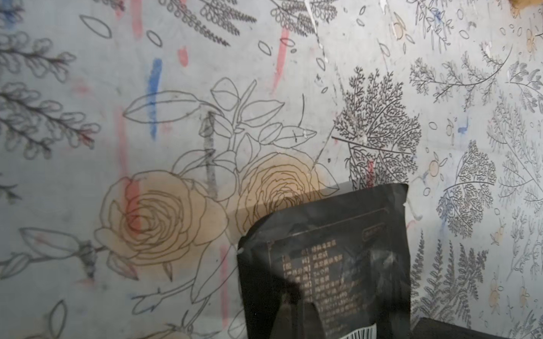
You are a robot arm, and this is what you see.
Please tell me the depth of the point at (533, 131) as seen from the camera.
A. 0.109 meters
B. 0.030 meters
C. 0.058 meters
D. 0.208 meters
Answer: D. 0.208 meters
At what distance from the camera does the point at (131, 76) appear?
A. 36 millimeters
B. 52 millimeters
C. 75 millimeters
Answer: C. 75 millimeters
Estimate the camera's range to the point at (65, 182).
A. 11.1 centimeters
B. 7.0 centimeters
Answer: B. 7.0 centimeters
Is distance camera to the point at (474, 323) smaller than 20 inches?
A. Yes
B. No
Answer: A. Yes
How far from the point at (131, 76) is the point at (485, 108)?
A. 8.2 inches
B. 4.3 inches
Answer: A. 8.2 inches
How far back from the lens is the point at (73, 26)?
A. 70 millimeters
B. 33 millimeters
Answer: A. 70 millimeters
